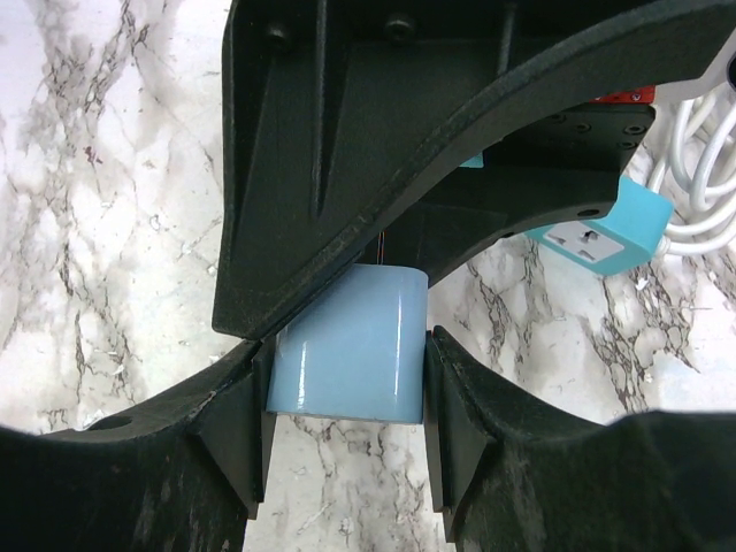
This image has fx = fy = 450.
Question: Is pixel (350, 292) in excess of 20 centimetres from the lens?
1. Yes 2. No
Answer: 2.

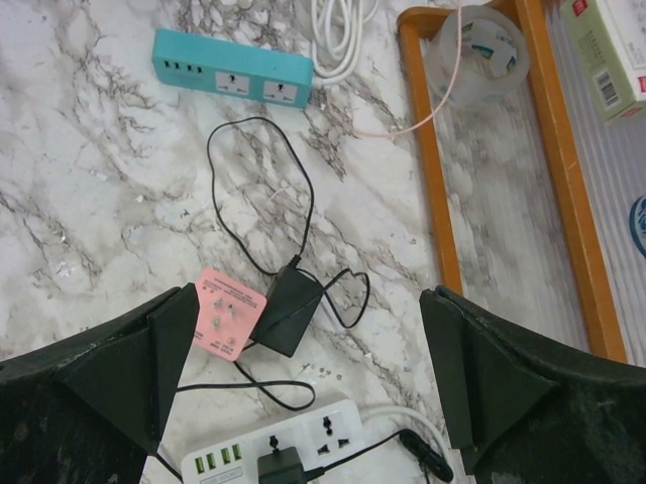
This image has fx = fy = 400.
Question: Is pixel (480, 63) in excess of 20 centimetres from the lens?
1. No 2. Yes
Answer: 2.

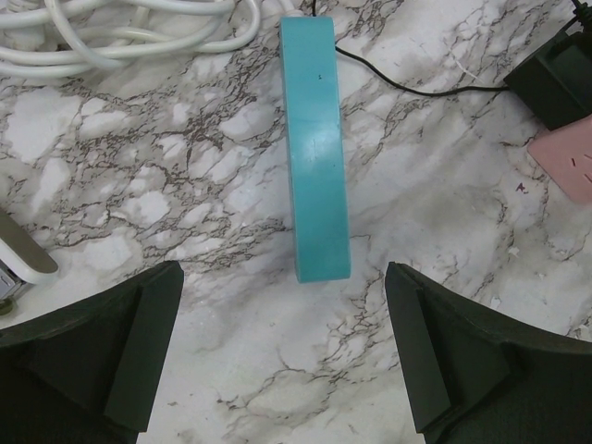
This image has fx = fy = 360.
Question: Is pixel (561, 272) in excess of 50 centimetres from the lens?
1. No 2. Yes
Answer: 1.

